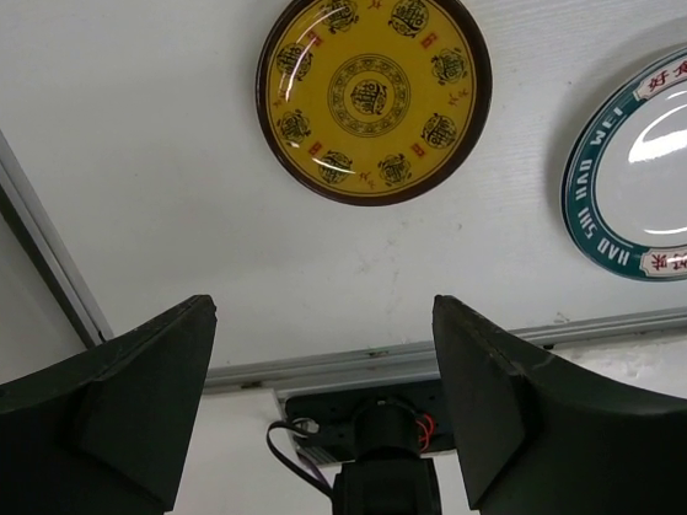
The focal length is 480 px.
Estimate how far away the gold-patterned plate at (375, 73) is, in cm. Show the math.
True size ≈ 14.9 cm
Edges: (257, 85), (490, 85)
Size in pixels = 490 - 257 = 233 px
Distance from the camera = focal length × true size / size in pixels = 480 × 14.9 / 233 = 30.7 cm
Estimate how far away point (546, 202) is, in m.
0.372
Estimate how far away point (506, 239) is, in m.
0.390
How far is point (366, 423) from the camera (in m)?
0.454
